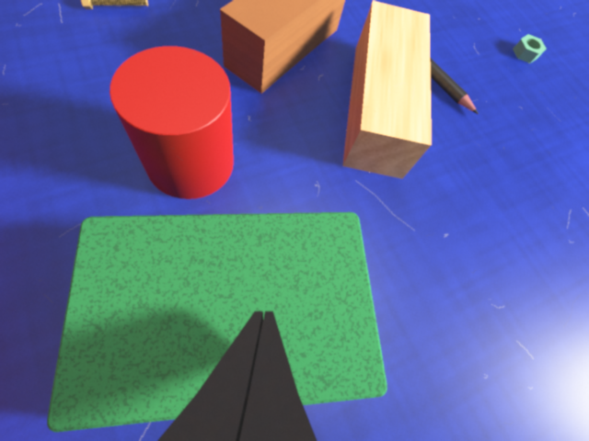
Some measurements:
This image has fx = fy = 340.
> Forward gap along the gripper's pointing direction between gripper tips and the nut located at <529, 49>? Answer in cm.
approximately 16.0 cm
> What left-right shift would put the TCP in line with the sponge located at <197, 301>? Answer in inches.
left: 1.0 in
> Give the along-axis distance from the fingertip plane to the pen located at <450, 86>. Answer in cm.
approximately 12.9 cm
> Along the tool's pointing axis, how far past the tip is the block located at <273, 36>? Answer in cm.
approximately 8.9 cm
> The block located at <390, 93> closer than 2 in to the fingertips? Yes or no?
no
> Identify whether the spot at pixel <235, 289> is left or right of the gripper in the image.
left
